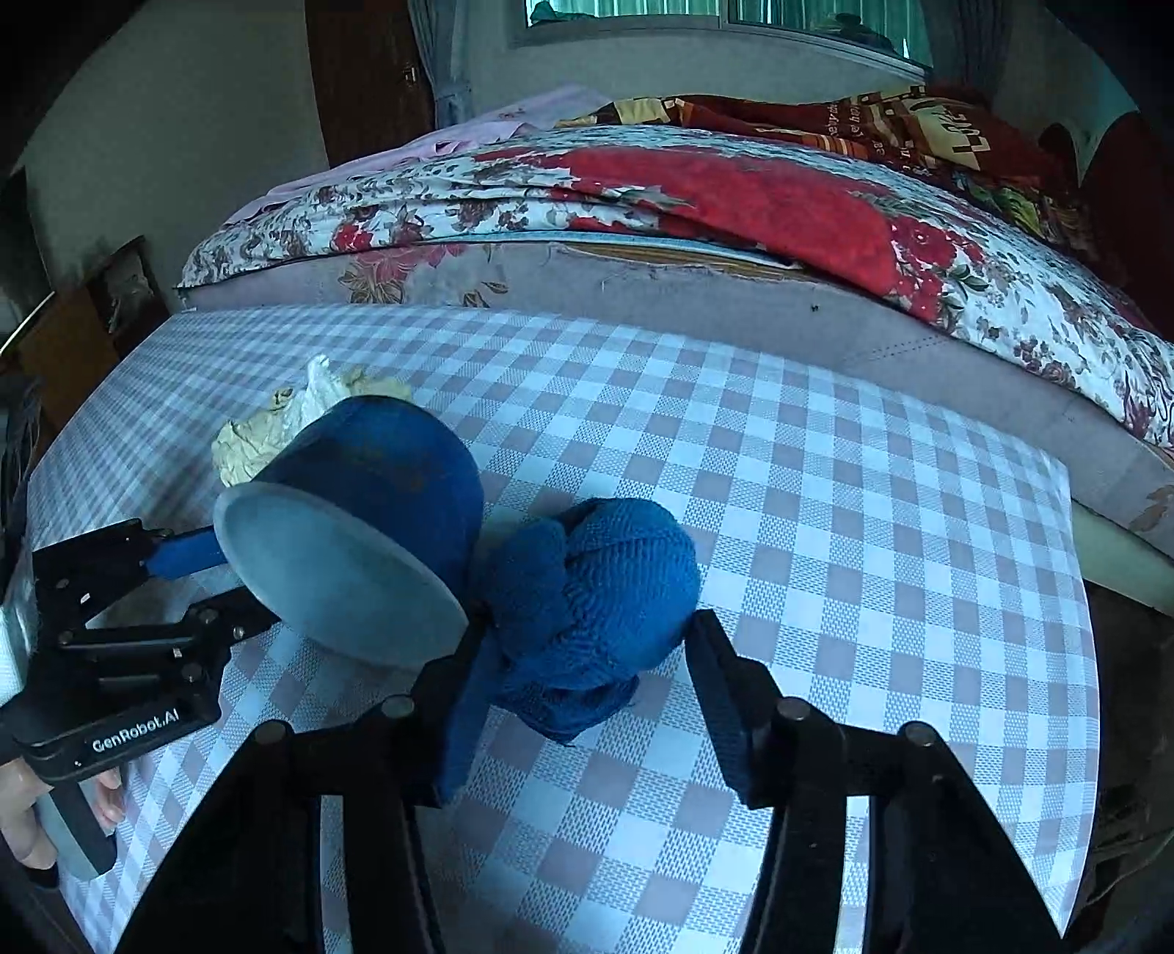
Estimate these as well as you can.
[request] What width must the gripper clear to close on the blue wadded cloth at x=593, y=594, in millimetres? Tell me briefly.
[reply] About 48 mm across.
[request] Distance of the blue wadded cloth at x=593, y=594 from the lens, in millimetres? Answer in a sentence.
[reply] Its depth is about 101 mm.
